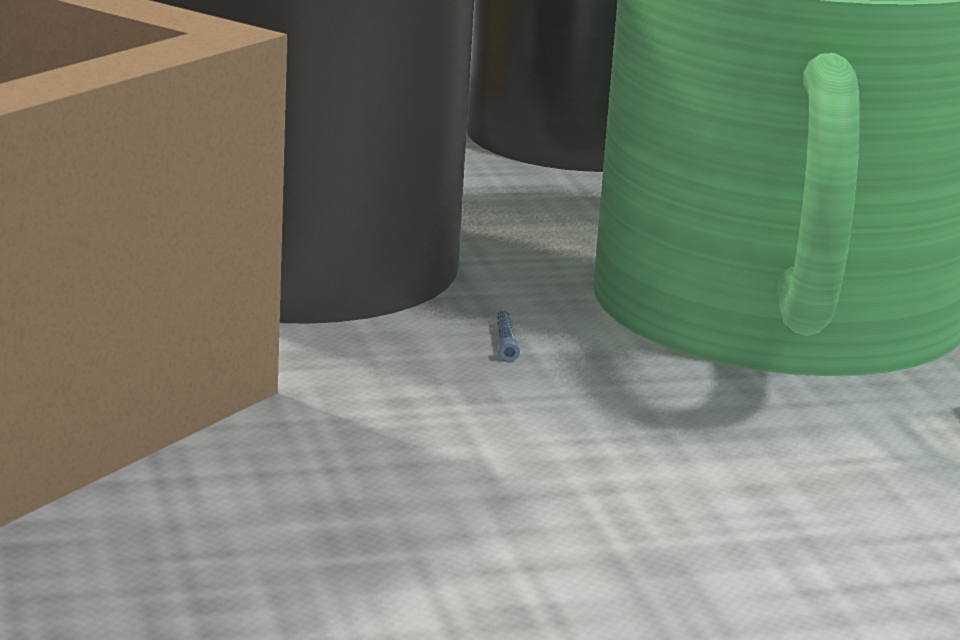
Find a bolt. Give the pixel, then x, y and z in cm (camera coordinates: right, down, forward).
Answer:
[507,338], at (0.6, 0.4, 46.2)

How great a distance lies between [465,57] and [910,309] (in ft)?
0.370

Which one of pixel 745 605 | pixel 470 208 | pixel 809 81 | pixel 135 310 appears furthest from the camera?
pixel 470 208

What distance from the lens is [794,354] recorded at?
1.520 feet

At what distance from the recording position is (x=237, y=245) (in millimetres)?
416

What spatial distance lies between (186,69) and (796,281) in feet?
0.412

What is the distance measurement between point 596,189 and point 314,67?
13.8cm

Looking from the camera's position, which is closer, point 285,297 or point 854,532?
point 854,532

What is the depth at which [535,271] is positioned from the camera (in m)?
0.514

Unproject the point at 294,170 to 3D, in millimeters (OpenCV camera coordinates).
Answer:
(-40, -32, 461)

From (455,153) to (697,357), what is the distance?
72mm

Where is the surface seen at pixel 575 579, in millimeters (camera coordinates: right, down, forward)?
(17, 45, 375)

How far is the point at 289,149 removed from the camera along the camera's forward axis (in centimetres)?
46.0

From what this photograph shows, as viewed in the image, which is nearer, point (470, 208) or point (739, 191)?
point (739, 191)

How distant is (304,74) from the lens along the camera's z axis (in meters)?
0.454

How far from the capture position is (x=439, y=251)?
49.1cm

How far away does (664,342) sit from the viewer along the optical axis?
0.475 metres

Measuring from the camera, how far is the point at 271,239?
0.425 m
